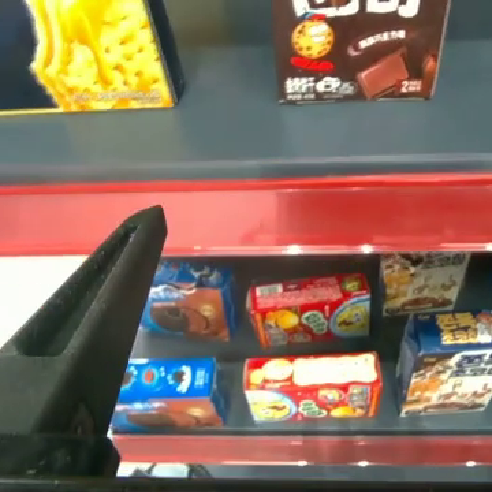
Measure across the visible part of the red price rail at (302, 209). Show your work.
True size ≈ 4.0 cm
Edges: (302, 178), (303, 252)
Apparent size = √((303 − 302)² + (252 − 178)²) = 74 px
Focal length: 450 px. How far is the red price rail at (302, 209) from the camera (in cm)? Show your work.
Depth = focal length × true size / apparent size = 450 × 4.0 / 74 = 24.3 cm
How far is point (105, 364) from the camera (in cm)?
9.0
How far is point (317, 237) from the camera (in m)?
0.240
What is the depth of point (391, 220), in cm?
23.5
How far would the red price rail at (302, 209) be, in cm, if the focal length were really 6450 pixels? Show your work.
Depth = focal length × true size / apparent size = 6450 × 4.0 / 74 = 348.6 cm
